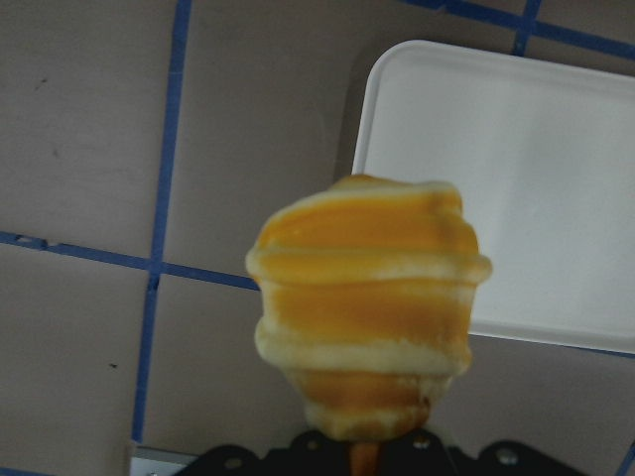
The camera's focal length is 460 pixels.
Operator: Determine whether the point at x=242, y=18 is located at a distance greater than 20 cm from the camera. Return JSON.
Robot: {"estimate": true}
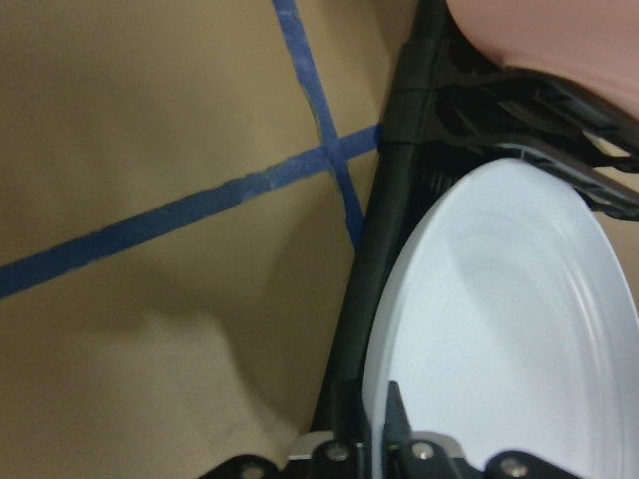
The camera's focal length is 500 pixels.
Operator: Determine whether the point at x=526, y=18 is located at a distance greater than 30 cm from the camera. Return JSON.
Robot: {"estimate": false}
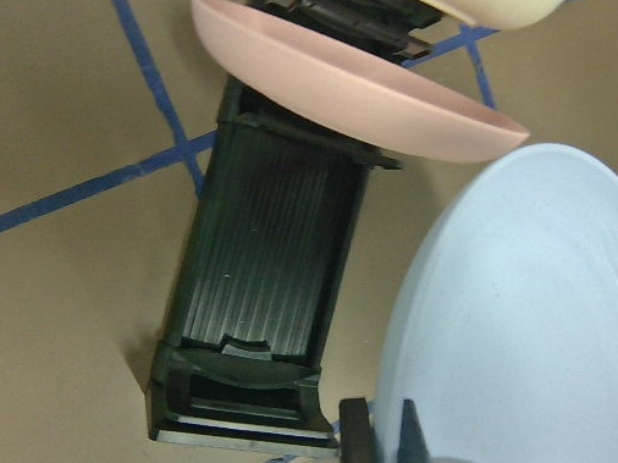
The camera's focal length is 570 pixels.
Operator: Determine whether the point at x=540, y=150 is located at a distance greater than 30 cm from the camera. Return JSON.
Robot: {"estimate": false}
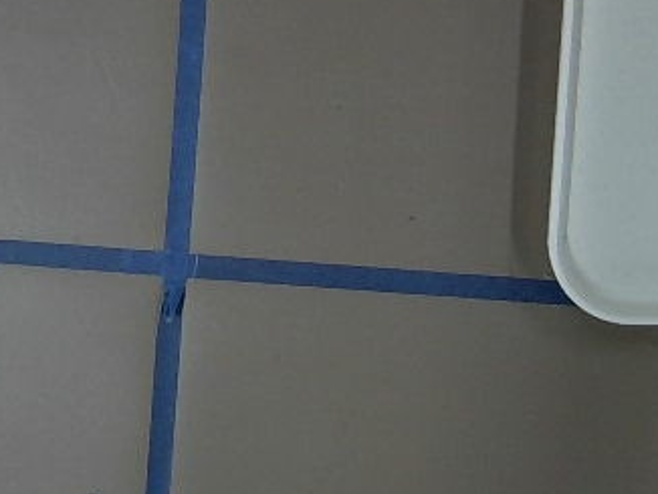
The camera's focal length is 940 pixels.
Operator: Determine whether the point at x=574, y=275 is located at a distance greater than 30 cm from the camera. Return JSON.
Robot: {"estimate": true}
